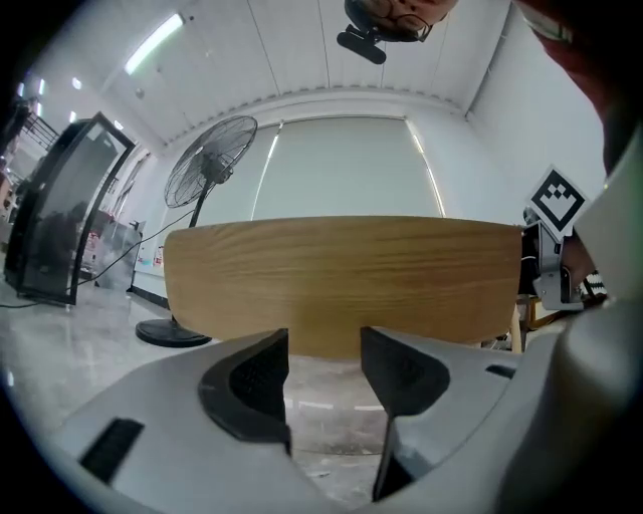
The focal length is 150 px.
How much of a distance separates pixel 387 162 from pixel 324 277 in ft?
5.552

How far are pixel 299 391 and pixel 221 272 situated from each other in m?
0.458

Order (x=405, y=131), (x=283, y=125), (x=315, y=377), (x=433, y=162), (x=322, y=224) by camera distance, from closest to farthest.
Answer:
(x=322, y=224) → (x=315, y=377) → (x=433, y=162) → (x=405, y=131) → (x=283, y=125)

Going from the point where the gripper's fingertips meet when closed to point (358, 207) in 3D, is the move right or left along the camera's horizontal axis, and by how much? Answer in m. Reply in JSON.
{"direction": "right", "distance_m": 0.292}

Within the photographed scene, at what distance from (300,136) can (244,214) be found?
48.47 inches

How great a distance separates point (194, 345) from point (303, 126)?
245.0 centimetres

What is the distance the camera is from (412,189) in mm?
1221

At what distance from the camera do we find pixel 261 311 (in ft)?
0.392

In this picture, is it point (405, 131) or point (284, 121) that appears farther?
point (284, 121)

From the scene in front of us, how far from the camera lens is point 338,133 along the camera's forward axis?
155.5 cm

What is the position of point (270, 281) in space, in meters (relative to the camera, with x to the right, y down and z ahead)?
(-0.041, 0.022, 0.114)

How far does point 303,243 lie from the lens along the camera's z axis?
0.109m

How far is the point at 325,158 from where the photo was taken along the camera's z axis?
1.437 m

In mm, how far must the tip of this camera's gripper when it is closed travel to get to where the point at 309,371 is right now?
522

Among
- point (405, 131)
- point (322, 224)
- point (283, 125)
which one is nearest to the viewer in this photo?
point (322, 224)

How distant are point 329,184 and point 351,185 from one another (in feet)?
0.668

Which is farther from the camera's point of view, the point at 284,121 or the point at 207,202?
the point at 284,121

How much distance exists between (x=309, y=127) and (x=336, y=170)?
93.6cm

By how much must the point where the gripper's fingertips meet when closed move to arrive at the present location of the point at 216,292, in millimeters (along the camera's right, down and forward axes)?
(-107, -17, 12)

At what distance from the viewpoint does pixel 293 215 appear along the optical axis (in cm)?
127.6

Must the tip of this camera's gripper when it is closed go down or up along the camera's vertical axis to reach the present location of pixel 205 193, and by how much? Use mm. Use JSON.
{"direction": "up", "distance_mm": 439}

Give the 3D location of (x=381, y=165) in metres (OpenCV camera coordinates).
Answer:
(0.587, -0.890, 1.334)

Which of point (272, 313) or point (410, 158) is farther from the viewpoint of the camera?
point (410, 158)

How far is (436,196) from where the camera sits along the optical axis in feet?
3.861

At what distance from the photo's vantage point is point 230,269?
0.387ft

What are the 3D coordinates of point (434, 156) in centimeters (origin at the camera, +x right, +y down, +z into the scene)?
(113.1, -99.1, 116.3)

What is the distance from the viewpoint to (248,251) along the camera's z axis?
114mm
